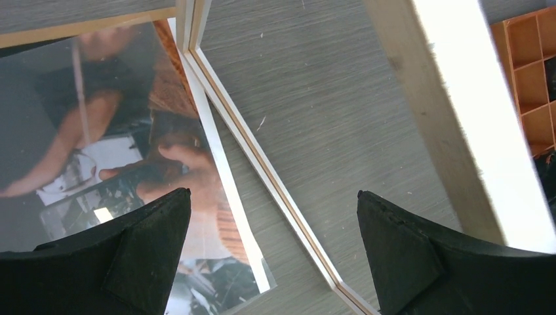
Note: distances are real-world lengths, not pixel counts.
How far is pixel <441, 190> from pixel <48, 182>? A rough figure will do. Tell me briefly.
roughly 24 inches

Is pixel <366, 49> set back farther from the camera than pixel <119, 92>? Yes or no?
Yes.

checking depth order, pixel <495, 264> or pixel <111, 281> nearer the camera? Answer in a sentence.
It's pixel <495, 264>.

